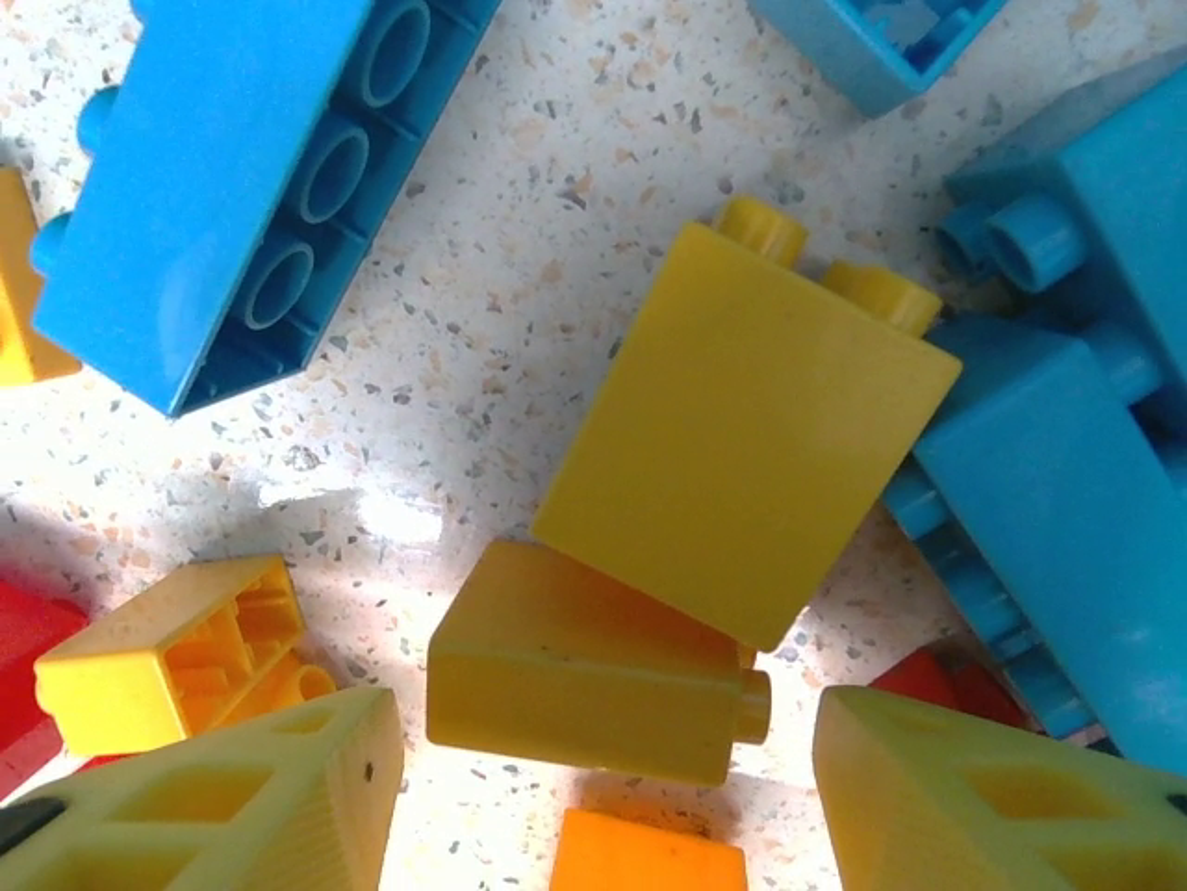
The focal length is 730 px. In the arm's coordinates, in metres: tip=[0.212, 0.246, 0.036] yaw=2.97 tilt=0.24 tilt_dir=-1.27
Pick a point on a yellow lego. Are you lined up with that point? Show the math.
Yellow lego: pixel (594, 678)
Where the gripper would land: (607, 722)
Offset right in the picture: about -0.001 m
Offset up in the picture: about 0.010 m
Picture right, in the arm's axes = (cos(yaw), sin(yaw)) = (cos(2.97), sin(2.97)) = (-0.985, 0.171)
Picture up, in the arm's axes = (-sin(yaw), cos(yaw)) = (-0.171, -0.985)
Move = offset right * picture right + offset up * picture up = -0.001 * (-0.985, 0.171) + 0.010 * (-0.171, -0.985) = (-0.001, -0.010) m
New position = tip + move = (0.212, 0.246) + (-0.001, -0.010) = (0.211, 0.236) m
Distance to move = sqrt((-0.001)^2 + (-0.010)^2) = 0.010 m
Lined up (within 0.02 m)? 0.010 < 0.02, so yes
